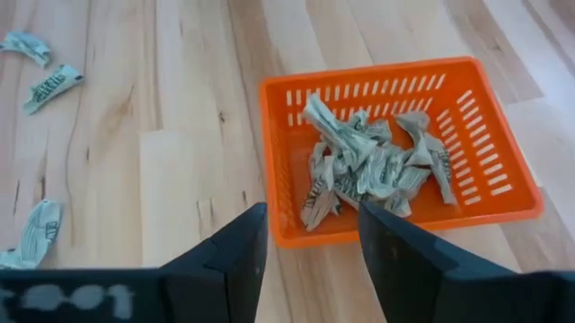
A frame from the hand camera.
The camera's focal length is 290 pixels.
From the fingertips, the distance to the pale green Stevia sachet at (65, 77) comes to 28.3 centimeters.
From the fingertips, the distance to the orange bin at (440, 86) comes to 16.9 centimeters.
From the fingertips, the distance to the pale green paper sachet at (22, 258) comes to 22.5 centimeters.
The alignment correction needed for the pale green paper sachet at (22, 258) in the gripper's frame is 19.9 centimeters left and 7.7 centimeters down.
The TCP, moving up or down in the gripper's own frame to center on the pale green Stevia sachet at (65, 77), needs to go 4.0 centimeters up.
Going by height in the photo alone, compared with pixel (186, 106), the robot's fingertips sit lower.
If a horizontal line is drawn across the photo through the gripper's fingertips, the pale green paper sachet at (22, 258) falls below it.
